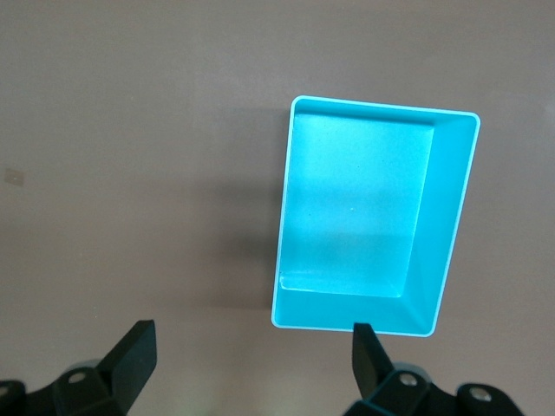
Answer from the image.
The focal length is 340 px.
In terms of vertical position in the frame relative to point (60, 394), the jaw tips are further up.
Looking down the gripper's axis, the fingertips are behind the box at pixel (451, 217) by 299 millimetres.
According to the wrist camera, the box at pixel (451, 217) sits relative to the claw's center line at 13 millimetres up.
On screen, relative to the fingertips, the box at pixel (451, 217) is higher.
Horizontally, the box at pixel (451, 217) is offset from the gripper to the right.
